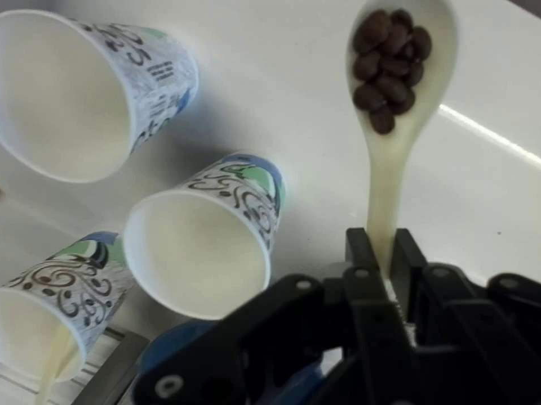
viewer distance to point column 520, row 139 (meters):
0.273
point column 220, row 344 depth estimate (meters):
0.096
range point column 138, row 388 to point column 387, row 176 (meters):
0.110
